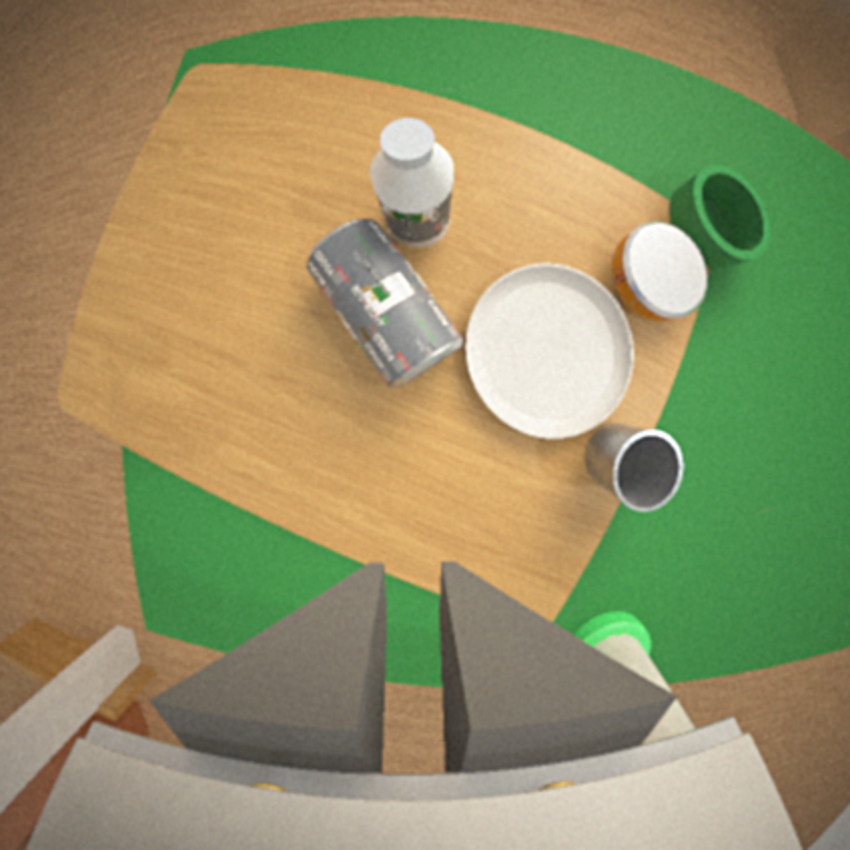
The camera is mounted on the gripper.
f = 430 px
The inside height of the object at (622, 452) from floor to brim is 6.7 cm.
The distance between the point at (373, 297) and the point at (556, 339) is 15.6 cm.
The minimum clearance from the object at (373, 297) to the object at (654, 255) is 14.7 cm.
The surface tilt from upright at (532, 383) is 90°.
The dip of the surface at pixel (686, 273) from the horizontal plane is 0°.
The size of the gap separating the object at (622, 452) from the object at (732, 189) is 17.7 cm.
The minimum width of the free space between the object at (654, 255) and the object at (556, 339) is 1.2 cm.
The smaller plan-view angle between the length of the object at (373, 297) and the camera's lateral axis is 56°.
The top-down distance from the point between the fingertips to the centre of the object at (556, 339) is 12.3 cm.
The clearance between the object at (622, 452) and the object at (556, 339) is 0.8 cm.
